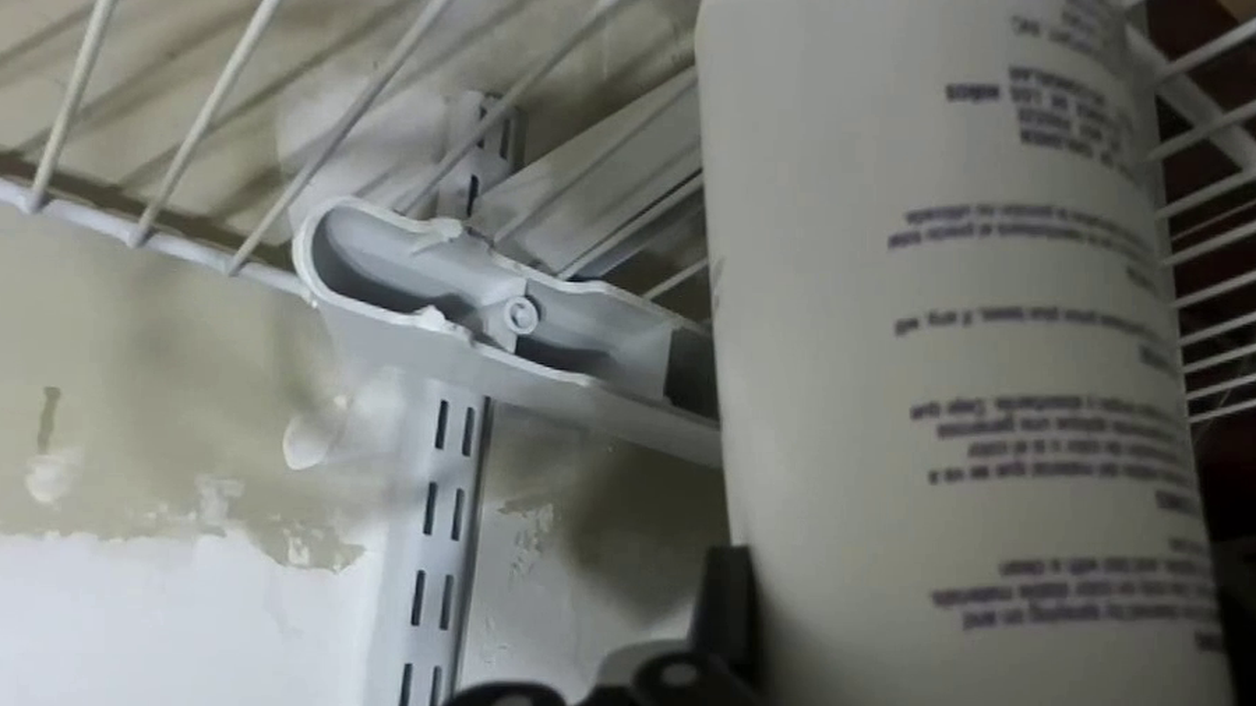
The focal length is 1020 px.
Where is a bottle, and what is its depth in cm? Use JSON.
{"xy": [963, 500], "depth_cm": 12.9}
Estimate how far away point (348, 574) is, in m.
0.350
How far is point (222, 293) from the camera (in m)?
0.340
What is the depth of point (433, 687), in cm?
34.8
